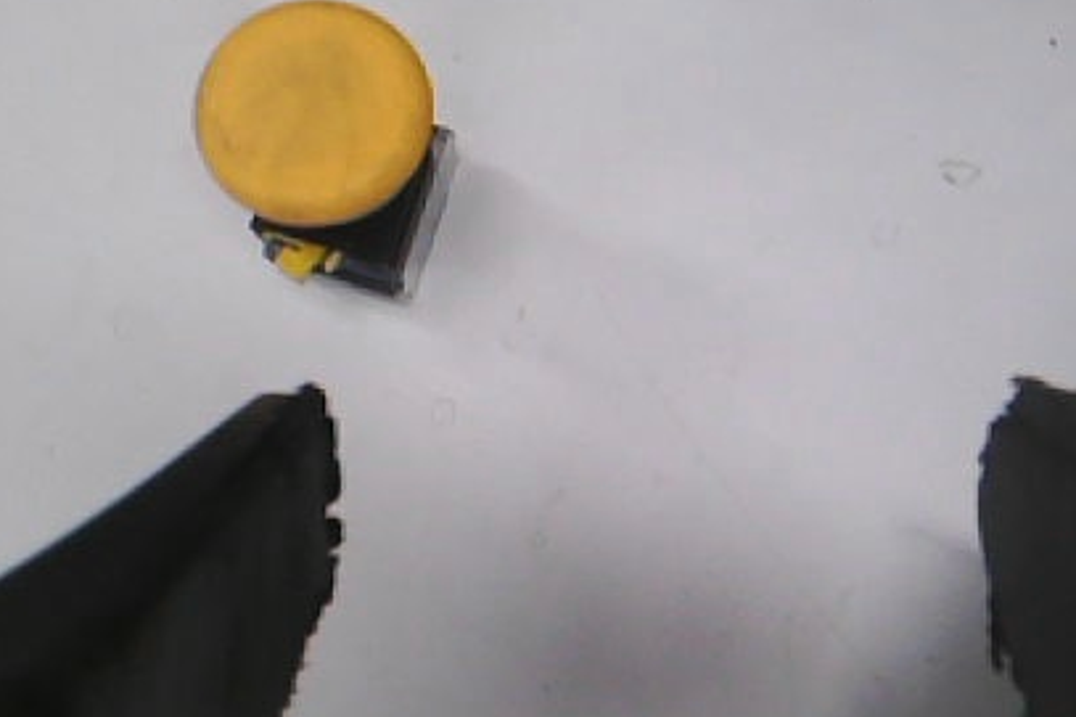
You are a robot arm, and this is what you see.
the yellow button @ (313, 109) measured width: 1.5in
